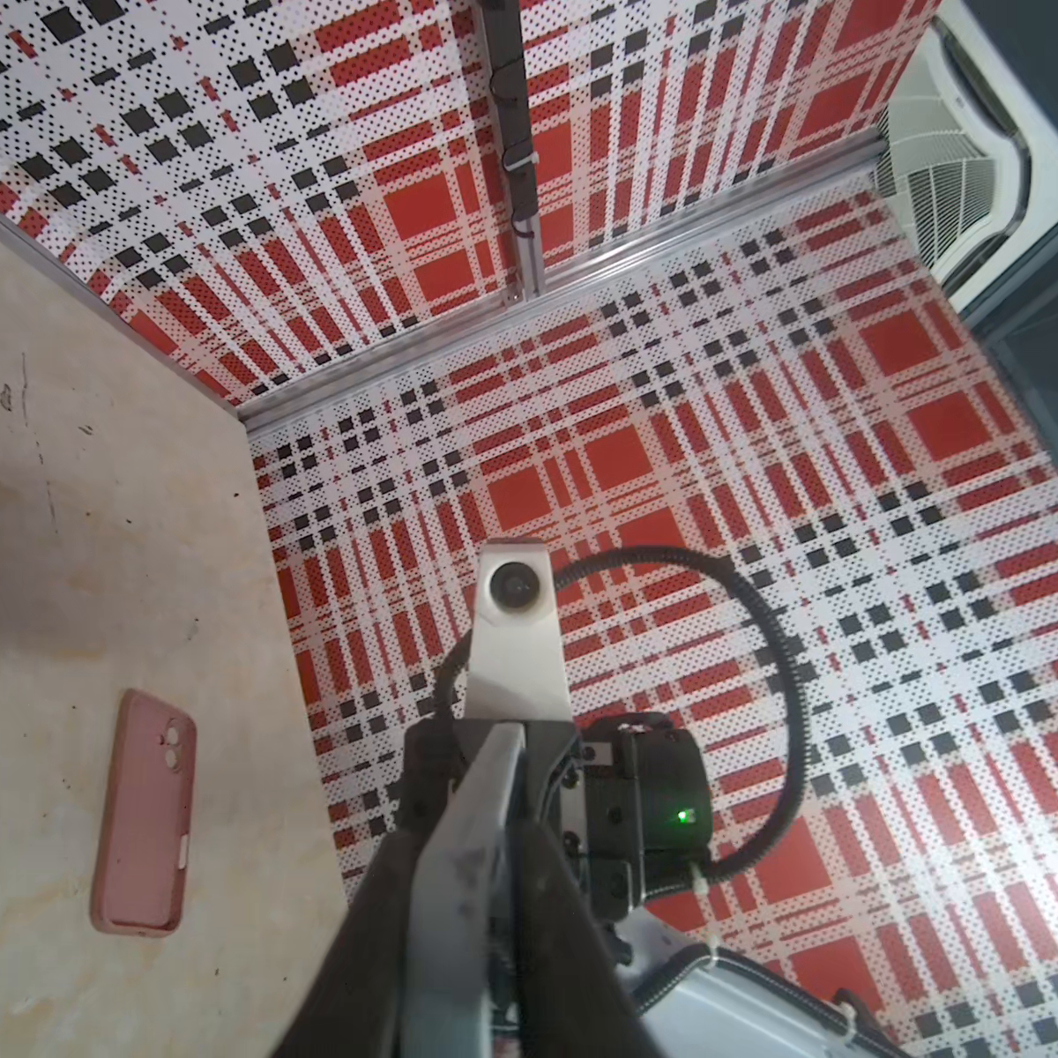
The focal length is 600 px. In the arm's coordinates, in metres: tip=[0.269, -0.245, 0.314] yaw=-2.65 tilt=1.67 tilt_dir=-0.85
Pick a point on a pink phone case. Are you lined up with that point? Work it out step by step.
Pink phone case: pixel (149, 791)
Spot straight below the gripper: left of the picture
Error right in the picture ≈ 0.098 m
Error up in the picture ≈ 0.314 m
Picture right, in the arm's axes = (cos(yaw), sin(yaw)) = (cos(-2.65), sin(-2.65)) = (-0.882, -0.472)
Picture up, in the arm's axes = (-sin(yaw), cos(yaw)) = (0.472, -0.882)
Move = error right × picture right + error up × picture up = 0.098 × (-0.882, -0.472) + 0.314 × (0.472, -0.882) = (0.062, -0.323) m
New position = tip + move = (0.269, -0.245) + (0.062, -0.323) = (0.331, -0.568) m
Length of the move = √(0.062² + (-0.323)²) = 0.329 m
Lined up (within 0.02 m)? 0.329 ≥ 0.02, so no
